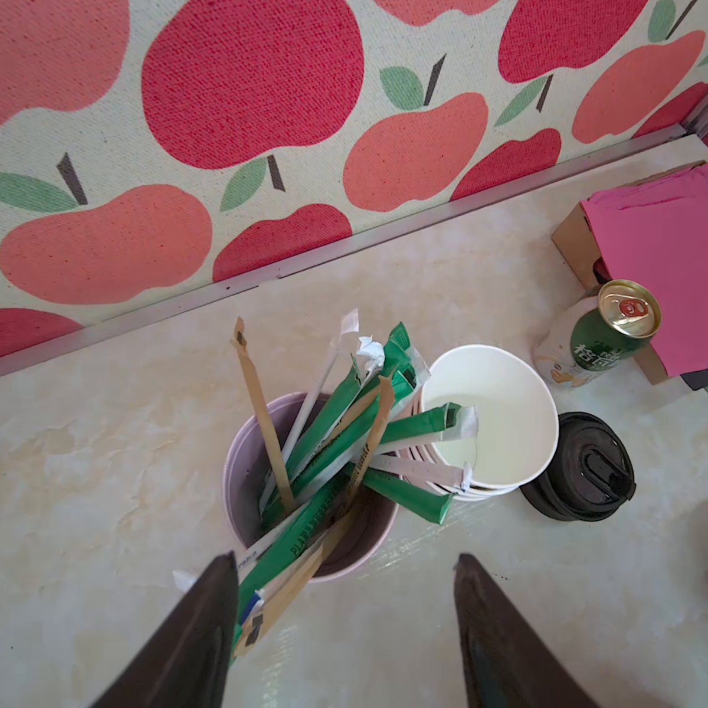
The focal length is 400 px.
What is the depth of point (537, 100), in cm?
47.5
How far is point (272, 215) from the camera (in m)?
0.439
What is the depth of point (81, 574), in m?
0.343
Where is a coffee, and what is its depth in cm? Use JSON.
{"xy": [579, 466], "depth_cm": 34.4}
